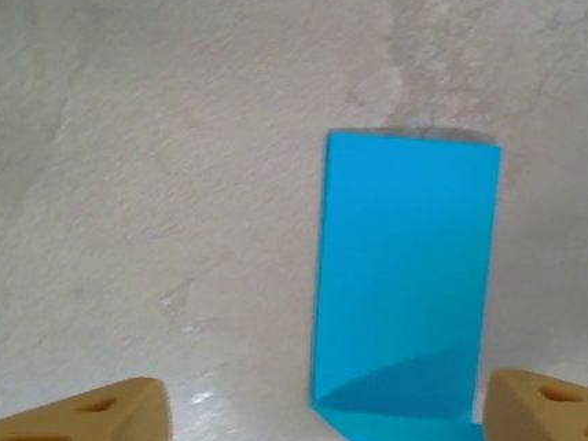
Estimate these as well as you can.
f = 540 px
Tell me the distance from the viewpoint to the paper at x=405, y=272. 220 millimetres
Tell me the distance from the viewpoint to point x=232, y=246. 172 millimetres
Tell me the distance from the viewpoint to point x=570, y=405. 75 millimetres
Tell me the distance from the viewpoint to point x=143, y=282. 158 millimetres
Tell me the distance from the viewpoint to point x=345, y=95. 187 millimetres
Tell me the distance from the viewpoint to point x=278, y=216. 180 millimetres
